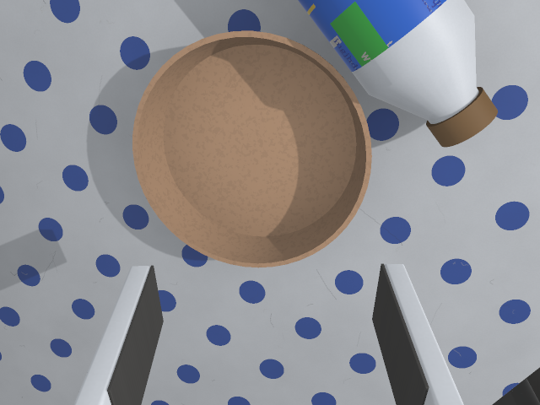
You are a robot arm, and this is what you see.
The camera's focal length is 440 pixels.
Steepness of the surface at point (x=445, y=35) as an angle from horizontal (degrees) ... 22
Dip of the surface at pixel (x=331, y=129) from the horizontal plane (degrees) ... 0
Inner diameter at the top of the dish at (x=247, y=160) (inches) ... 5.0
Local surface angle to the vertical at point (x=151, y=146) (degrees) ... 9
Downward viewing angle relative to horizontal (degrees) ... 67
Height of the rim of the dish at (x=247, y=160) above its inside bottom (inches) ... 1.1
